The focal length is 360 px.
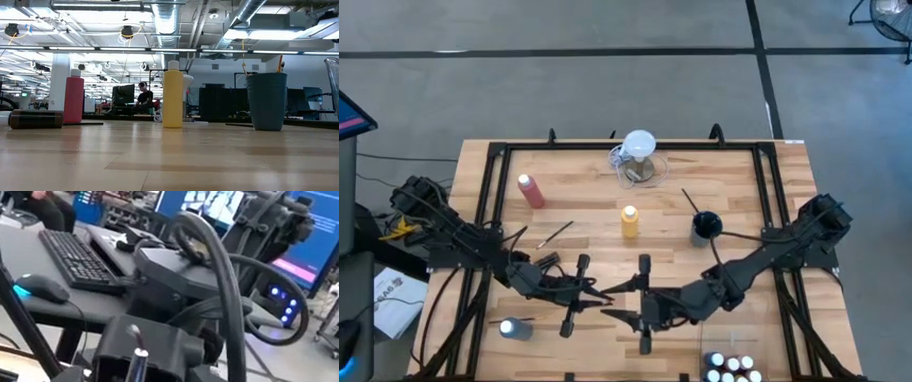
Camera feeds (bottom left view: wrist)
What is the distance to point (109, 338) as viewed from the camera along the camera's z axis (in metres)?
0.196

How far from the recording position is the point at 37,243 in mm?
1130

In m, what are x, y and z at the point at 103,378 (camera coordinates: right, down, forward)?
(-0.036, 0.052, 0.196)

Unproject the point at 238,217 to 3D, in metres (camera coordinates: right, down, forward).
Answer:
(0.070, -0.073, 0.411)

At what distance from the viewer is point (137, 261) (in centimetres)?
26.1

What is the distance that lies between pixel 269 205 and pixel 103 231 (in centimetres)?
94.8

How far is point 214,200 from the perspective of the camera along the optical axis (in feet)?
3.617

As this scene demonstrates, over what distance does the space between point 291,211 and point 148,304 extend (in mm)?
261

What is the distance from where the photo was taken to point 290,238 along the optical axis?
0.463 meters

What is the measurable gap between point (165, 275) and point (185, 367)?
71 millimetres

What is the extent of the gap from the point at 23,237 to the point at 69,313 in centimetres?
50.7

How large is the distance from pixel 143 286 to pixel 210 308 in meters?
0.047

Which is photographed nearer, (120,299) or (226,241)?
(226,241)

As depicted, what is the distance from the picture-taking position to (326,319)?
16.729 feet

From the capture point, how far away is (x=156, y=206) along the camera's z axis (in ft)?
4.375

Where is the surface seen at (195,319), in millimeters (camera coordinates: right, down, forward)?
(16, 22, 249)

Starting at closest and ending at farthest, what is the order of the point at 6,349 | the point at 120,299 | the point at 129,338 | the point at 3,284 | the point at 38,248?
the point at 129,338, the point at 3,284, the point at 6,349, the point at 120,299, the point at 38,248

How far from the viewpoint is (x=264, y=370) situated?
3372 millimetres

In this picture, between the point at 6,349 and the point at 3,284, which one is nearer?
the point at 3,284

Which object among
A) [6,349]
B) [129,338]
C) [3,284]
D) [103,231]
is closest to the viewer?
[129,338]

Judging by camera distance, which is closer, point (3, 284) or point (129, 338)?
point (129, 338)

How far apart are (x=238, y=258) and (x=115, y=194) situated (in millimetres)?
4240

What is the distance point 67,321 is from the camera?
30.34 inches
